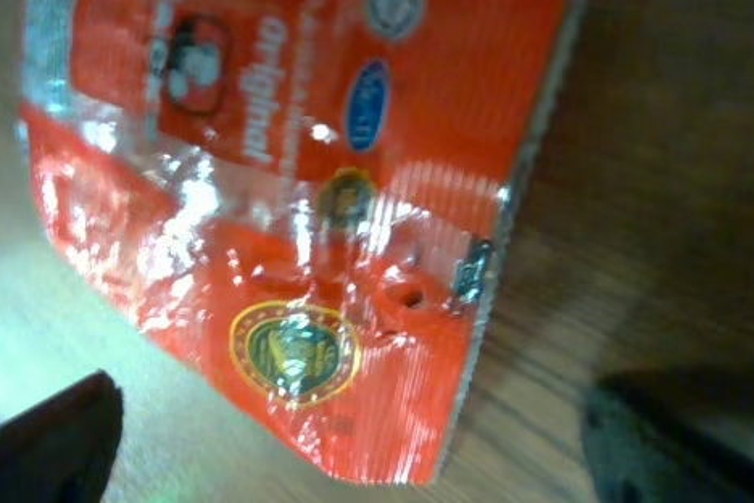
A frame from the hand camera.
Is the gripper's aim off the red snack bag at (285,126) by no more than 2 cm? Reply YES or NO.
Answer:
NO.
The red snack bag — depth, in cm?
Answer:
I'd estimate 8.9 cm.
